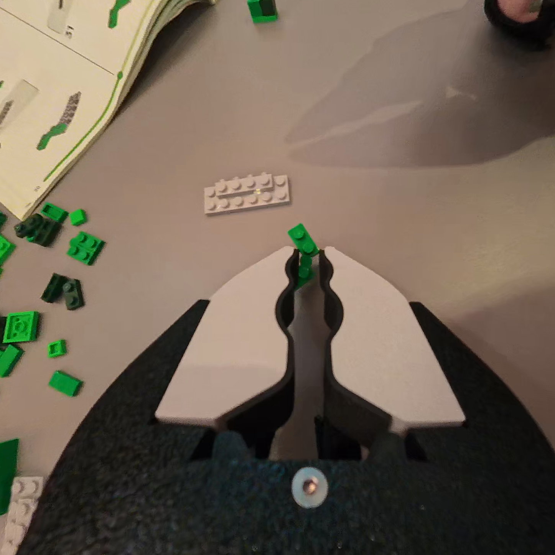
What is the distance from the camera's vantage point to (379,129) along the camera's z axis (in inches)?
6.53

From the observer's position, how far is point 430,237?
0.480ft

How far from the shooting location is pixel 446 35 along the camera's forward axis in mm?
169

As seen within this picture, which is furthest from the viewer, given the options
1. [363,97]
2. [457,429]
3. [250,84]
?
[250,84]

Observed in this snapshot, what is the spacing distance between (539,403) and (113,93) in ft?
0.944

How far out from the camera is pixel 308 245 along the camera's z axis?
136 millimetres

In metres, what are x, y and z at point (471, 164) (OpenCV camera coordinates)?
(0.101, -0.058, 0.149)

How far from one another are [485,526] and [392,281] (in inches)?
4.40

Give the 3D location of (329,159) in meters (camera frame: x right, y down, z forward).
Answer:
(0.031, -0.066, 0.169)

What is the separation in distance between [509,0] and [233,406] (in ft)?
0.698

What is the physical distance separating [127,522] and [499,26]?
0.839ft

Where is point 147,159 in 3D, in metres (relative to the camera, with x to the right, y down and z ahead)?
(-0.078, -0.072, 0.198)

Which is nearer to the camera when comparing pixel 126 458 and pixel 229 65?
pixel 126 458

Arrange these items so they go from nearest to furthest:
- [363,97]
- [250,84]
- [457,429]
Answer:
[457,429]
[363,97]
[250,84]

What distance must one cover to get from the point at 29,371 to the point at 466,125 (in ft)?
0.886

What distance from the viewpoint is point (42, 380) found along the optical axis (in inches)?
7.06

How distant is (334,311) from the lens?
10.1 cm

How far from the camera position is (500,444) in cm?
5.6

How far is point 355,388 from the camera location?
0.225ft

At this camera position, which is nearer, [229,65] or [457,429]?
[457,429]

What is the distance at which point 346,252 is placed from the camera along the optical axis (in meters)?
0.155
